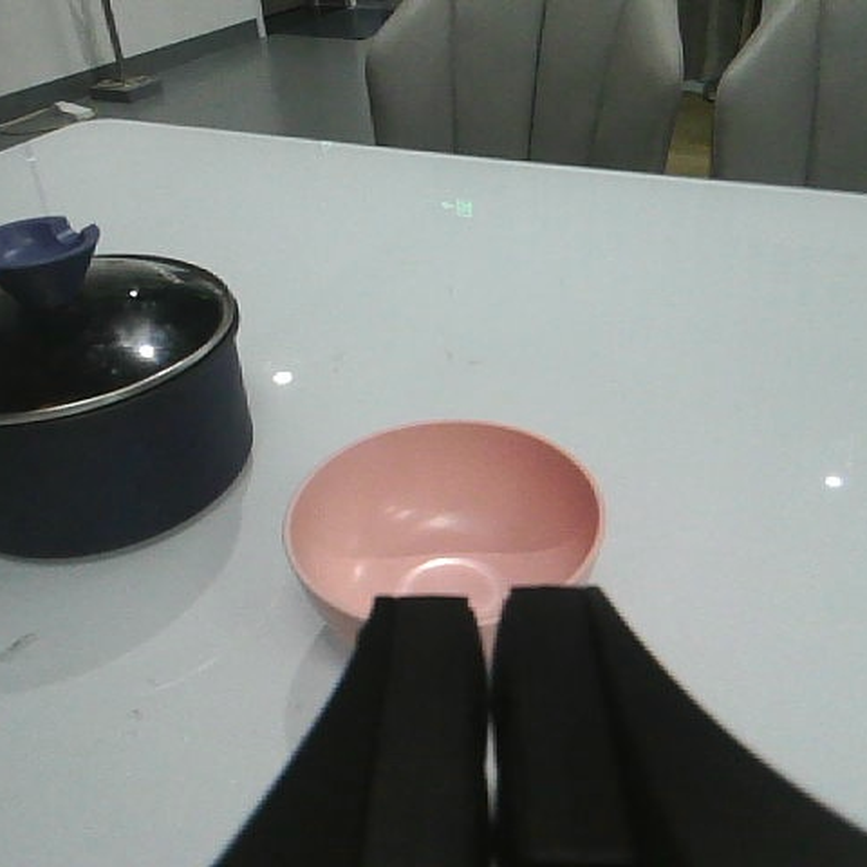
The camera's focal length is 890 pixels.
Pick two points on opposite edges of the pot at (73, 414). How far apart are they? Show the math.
True size ≈ 16.0 cm
Edges: (74, 232), (74, 555)
Apparent size = 555 - 232 = 323 px
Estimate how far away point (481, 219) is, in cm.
81.2
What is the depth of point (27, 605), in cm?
41.7
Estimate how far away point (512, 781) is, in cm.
7.6
